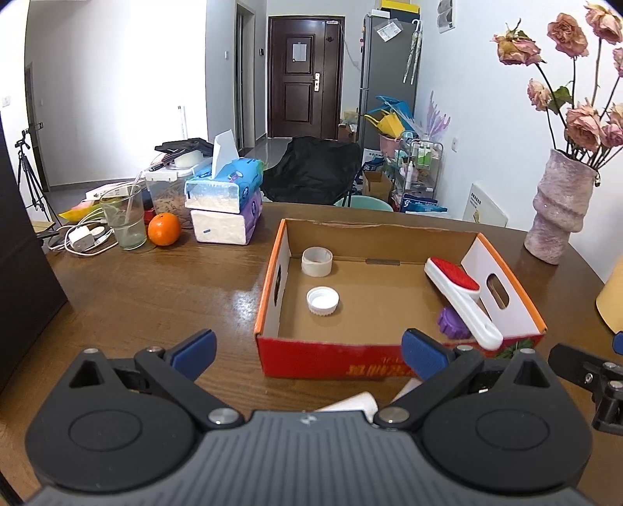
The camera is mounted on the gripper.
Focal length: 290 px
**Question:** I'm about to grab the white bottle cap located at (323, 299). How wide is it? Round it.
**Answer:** 0.04 m

